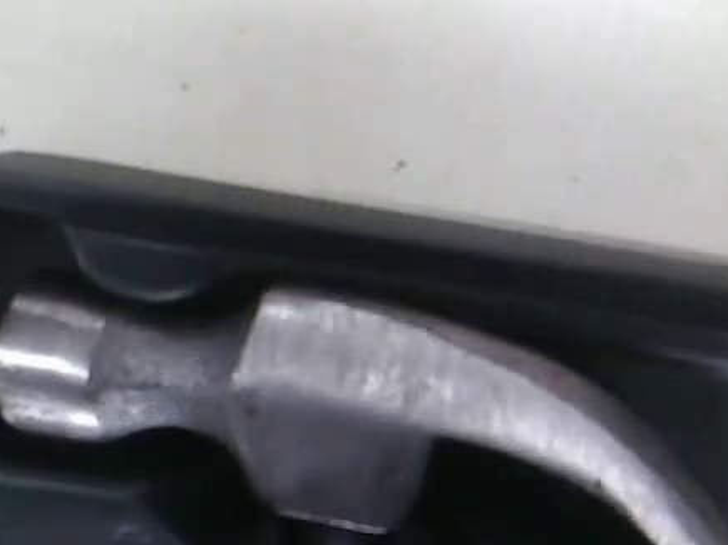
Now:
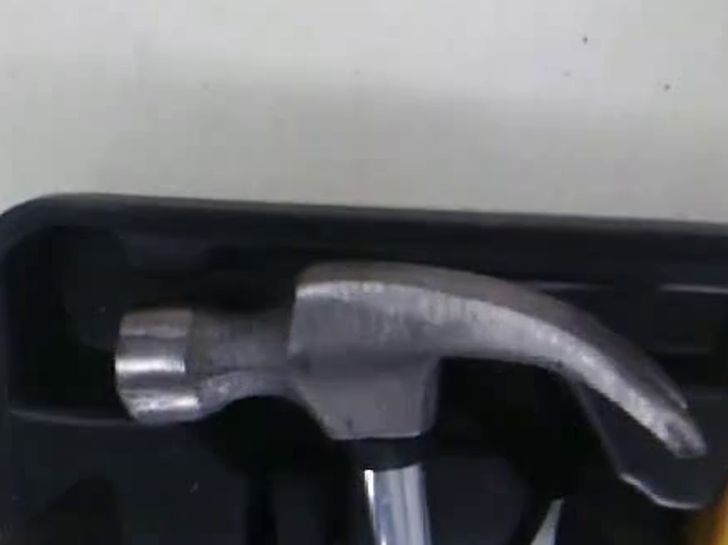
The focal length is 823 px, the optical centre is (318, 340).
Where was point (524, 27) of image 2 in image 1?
out of view
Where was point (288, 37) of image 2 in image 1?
out of view
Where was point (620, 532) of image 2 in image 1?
on the gripper
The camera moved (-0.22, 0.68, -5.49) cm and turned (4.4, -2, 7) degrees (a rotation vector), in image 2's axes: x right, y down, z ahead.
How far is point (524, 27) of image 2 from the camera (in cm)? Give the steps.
In image 1: out of view, so can't triangulate
Depth by eye ≈ 15.8 cm
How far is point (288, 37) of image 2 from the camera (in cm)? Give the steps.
In image 1: out of view, so can't triangulate
Depth by eye ≈ 16.1 cm
